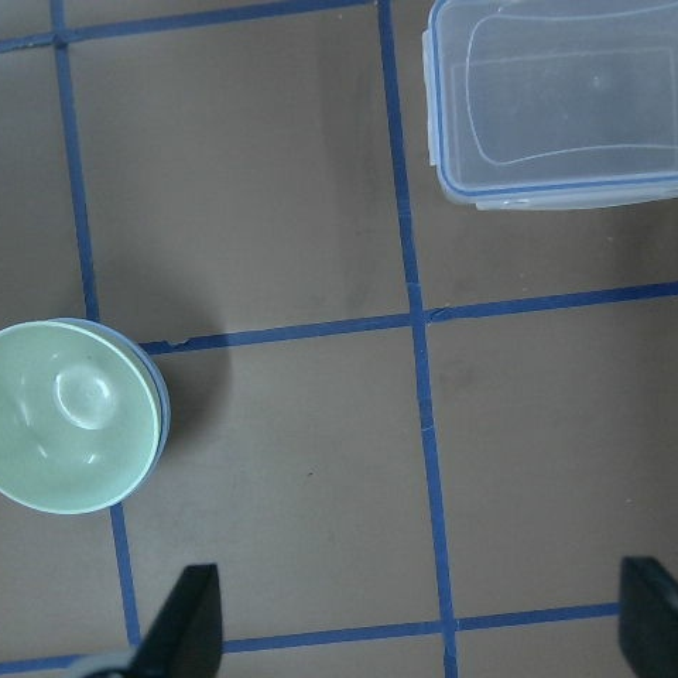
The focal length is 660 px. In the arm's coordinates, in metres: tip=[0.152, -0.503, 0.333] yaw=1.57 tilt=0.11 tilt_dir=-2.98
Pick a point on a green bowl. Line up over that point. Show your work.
Green bowl: pixel (54, 415)
Spot straight below the gripper: (396, 419)
Error right in the picture ≈ -0.255 m
Error up in the picture ≈ 0.009 m
Picture right, in the arm's axes = (cos(yaw), sin(yaw)) = (cos(1.57), sin(1.57)) = (0.001, 1.000)
Picture up, in the arm's axes = (-sin(yaw), cos(yaw)) = (-1.000, 0.001)
Move = error right * picture right + error up * picture up = -0.255 * (0.001, 1.000) + 0.009 * (-1.000, 0.001) = (-0.009, -0.255) m
Target = tip + move = (0.152, -0.503) + (-0.009, -0.255) = (0.143, -0.758) m
Length of the move = sqrt((-0.009)^2 + (-0.255)^2) = 0.255 m
Lined up to begin with (within 0.02 m)? 0.255 >= 0.02, so no
